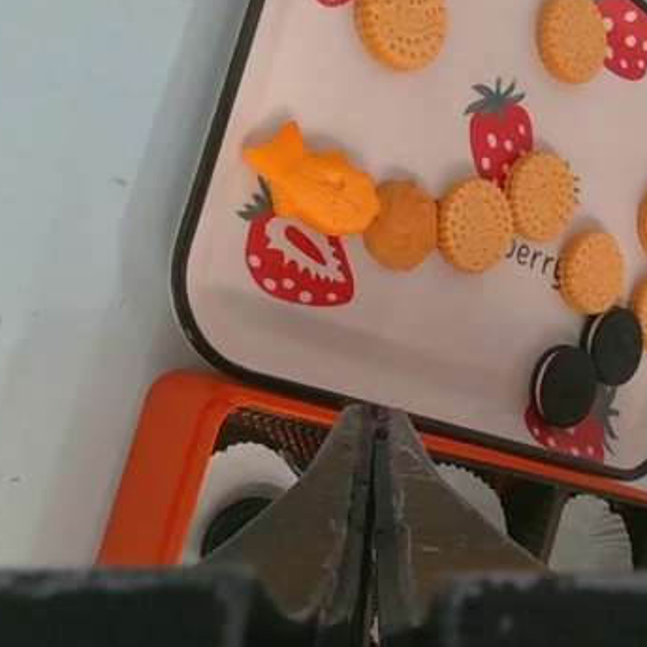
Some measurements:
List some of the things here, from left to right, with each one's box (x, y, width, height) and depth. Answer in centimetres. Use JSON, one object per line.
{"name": "orange fish-shaped toy", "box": [245, 120, 135, 117], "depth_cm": 33.9}
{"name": "round orange cookie", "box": [363, 181, 75, 90], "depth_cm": 37.2}
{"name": "round orange cookie", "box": [438, 177, 75, 96], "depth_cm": 40.0}
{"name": "round orange cookie", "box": [506, 150, 70, 91], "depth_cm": 42.5}
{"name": "black sandwich cookie", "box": [530, 346, 68, 81], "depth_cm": 45.2}
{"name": "round orange cookie", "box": [557, 229, 67, 85], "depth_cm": 45.5}
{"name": "black sandwich cookie", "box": [581, 308, 62, 78], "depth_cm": 47.3}

